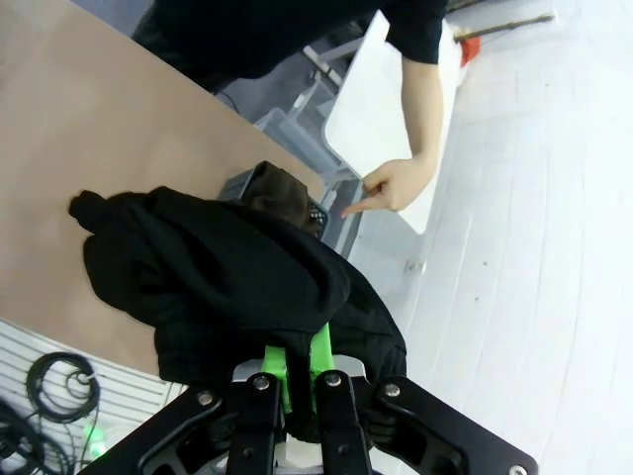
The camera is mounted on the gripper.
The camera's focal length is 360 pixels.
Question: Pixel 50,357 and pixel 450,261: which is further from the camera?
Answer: pixel 450,261

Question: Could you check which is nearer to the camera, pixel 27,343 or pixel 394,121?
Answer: pixel 27,343

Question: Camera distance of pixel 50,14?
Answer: 46.7 centimeters

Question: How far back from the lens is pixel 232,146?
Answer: 77.2 centimeters

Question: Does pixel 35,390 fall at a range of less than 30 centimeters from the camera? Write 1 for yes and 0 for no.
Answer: 0

